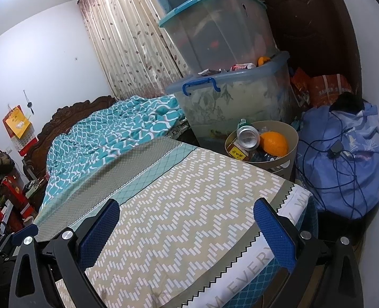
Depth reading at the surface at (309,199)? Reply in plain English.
Looking through the camera, the surface at (309,199) is about 21.6 cm away.
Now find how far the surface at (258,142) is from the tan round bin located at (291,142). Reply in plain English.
The direct distance between the tan round bin located at (291,142) and the surface at (258,142) works out to 10.4 cm.
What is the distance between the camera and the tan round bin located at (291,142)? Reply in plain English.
The camera sees the tan round bin located at (291,142) at a depth of 38.4 cm.
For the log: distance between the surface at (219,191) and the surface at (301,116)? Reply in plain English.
The estimated distance from the surface at (301,116) to the surface at (219,191) is 69.3 cm.
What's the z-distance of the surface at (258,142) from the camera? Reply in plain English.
The distance from the camera to the surface at (258,142) is 38.7 cm.
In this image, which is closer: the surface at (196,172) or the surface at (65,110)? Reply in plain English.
In this photo, of the surface at (196,172) and the surface at (65,110), the one closer to the camera is the surface at (196,172).
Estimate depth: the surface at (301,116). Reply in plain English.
Looking through the camera, the surface at (301,116) is about 67.9 cm away.
